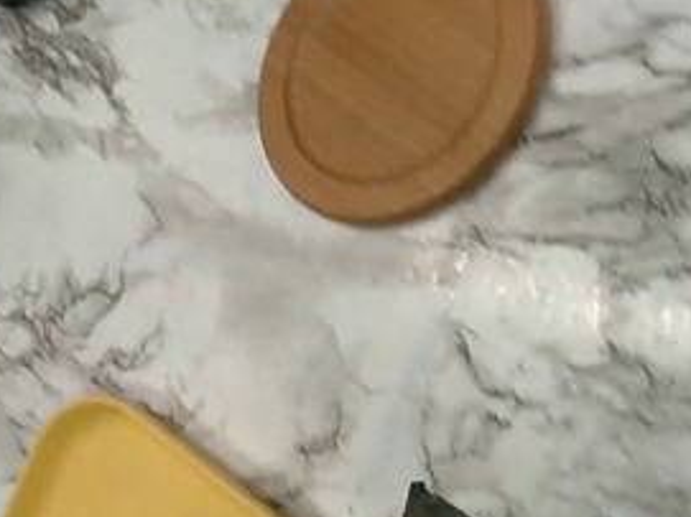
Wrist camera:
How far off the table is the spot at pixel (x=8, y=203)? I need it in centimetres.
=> around 0.0 cm
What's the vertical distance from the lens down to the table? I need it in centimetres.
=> around 24.2 cm
